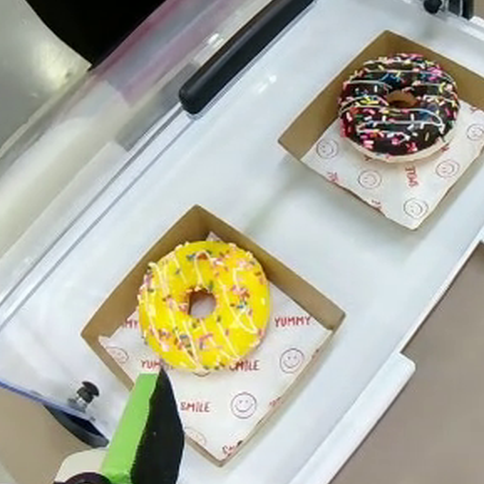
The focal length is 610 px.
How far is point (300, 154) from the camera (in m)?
0.47
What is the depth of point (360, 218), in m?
0.45
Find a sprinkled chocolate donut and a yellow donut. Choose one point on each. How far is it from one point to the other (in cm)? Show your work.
Sprinkled chocolate donut: at (399, 106), depth ≈ 45.5 cm
Yellow donut: at (220, 270), depth ≈ 40.8 cm
Gap across the image ≈ 17.4 cm
Depth gap = 45.5 − 40.8 = 4.7 cm
Total distance = √(gap across the image² + depth gap²) = √(17.4² + 4.7²) = 18.0 cm
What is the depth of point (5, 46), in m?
1.98
